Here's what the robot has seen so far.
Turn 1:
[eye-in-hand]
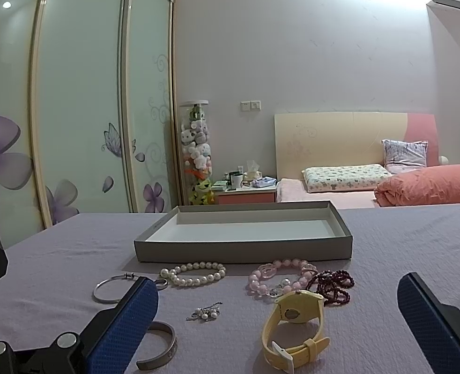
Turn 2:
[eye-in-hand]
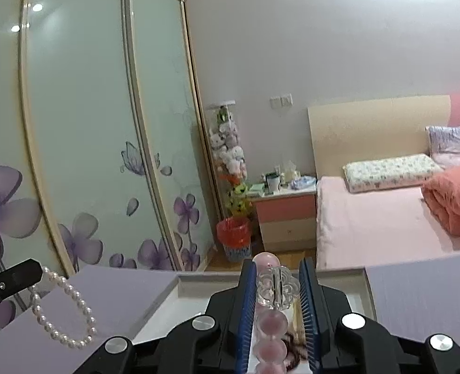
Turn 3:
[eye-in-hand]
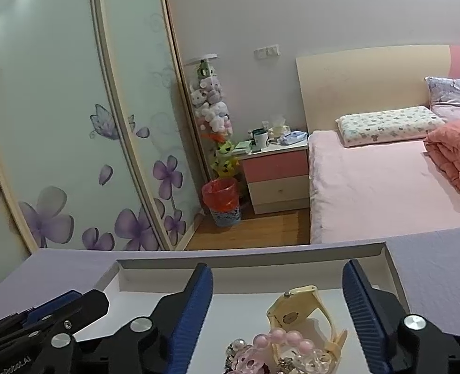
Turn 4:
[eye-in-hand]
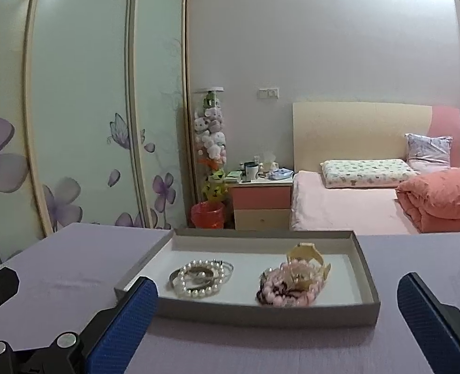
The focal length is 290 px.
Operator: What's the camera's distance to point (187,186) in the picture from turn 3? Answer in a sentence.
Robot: Point (187,186) in the picture from turn 3 is at a depth of 2105 millimetres.
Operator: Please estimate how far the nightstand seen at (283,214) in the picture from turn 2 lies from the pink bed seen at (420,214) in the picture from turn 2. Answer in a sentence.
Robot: distance from the nightstand seen at (283,214) in the picture from turn 2 to the pink bed seen at (420,214) in the picture from turn 2 is roughly 1007 millimetres
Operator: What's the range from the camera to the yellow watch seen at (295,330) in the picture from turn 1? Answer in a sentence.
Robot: The camera sees the yellow watch seen at (295,330) in the picture from turn 1 at a depth of 247 millimetres.
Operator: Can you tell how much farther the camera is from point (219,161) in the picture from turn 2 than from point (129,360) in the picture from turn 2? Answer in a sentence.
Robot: From the camera, point (219,161) in the picture from turn 2 is more distant than point (129,360) in the picture from turn 2 by 2215 millimetres.
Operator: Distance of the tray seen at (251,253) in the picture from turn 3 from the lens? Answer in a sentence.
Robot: The z-distance from the camera to the tray seen at (251,253) in the picture from turn 3 is 300 millimetres.
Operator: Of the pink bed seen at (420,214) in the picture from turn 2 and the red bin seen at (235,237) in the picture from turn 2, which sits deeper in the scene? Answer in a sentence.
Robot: Of the pink bed seen at (420,214) in the picture from turn 2 and the red bin seen at (235,237) in the picture from turn 2, the one with the larger depth is the red bin.
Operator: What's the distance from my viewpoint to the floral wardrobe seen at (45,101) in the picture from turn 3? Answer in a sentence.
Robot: The floral wardrobe seen at (45,101) in the picture from turn 3 appears at a camera distance of 1001 millimetres.
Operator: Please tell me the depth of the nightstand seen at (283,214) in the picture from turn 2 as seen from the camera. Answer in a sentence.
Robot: The estimated depth of the nightstand seen at (283,214) in the picture from turn 2 from the camera is 2055 millimetres.
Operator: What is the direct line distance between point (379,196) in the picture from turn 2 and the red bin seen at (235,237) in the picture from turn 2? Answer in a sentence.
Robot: A string stretched from point (379,196) in the picture from turn 2 to the red bin seen at (235,237) in the picture from turn 2 would measure 1053 millimetres.
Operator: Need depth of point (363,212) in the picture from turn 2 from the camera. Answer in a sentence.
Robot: Seen from the camera, point (363,212) in the picture from turn 2 lies at a depth of 1423 millimetres.
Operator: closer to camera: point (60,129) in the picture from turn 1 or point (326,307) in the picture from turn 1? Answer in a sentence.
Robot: Depth-wise, of point (60,129) in the picture from turn 1 and point (326,307) in the picture from turn 1, the nearer is point (326,307) in the picture from turn 1.
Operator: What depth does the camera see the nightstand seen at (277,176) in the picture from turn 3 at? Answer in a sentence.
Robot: The camera is separated from the nightstand seen at (277,176) in the picture from turn 3 by 1914 millimetres.
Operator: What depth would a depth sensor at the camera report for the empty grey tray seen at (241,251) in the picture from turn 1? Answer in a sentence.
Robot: The camera is separated from the empty grey tray seen at (241,251) in the picture from turn 1 by 397 millimetres.
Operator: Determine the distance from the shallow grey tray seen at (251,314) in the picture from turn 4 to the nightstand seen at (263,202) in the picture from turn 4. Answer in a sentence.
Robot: The direct distance between the shallow grey tray seen at (251,314) in the picture from turn 4 and the nightstand seen at (263,202) in the picture from turn 4 works out to 1835 millimetres.
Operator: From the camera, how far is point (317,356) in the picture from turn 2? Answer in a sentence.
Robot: The range from the camera to point (317,356) in the picture from turn 2 is 66 millimetres.
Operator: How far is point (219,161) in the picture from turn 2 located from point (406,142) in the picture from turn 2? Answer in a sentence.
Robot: The real-world distance between point (219,161) in the picture from turn 2 and point (406,142) in the picture from turn 2 is approximately 1473 millimetres.
